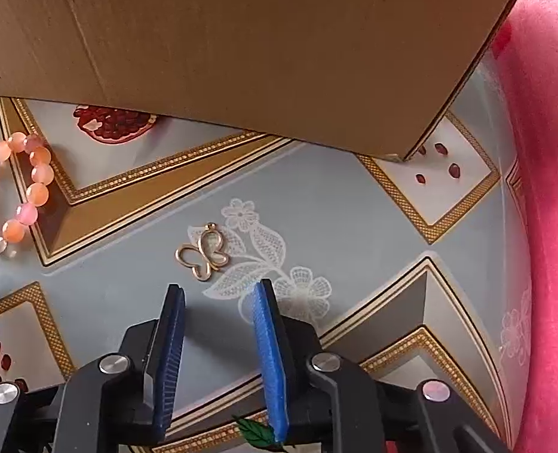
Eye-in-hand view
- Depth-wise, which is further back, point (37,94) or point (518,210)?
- Point (518,210).
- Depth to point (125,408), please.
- 6.6 cm.
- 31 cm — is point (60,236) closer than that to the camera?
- Yes.
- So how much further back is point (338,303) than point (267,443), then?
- 2.3 cm.
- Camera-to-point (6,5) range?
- 9.2 cm.
